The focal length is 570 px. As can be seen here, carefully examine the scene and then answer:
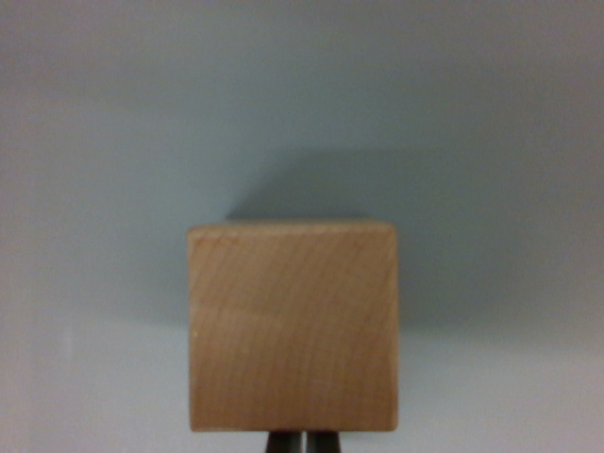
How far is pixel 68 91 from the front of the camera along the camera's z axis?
0.16 meters

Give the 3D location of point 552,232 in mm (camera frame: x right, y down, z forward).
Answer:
(66, 0, 156)

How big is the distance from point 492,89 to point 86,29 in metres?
0.11

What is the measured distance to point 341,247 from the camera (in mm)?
114

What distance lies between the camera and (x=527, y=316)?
15.8cm

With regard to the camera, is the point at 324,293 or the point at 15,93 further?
the point at 15,93

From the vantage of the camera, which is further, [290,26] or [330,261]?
[290,26]

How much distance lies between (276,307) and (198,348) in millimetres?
18

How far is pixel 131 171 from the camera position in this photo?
6.22 inches

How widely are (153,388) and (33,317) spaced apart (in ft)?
0.13

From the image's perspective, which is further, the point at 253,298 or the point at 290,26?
the point at 290,26

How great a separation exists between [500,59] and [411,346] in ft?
0.26

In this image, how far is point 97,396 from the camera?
0.16 m

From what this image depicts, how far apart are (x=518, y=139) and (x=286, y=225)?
2.99 inches

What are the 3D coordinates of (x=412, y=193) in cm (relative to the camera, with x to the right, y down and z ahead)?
(2.9, -1.1, 15.7)

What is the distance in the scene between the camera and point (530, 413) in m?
0.16

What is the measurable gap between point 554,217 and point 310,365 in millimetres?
83

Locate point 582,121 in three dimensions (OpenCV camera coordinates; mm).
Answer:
(73, -30, 154)

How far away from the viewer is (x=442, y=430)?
6.32 inches

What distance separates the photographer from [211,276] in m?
0.12

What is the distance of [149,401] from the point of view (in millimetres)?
162
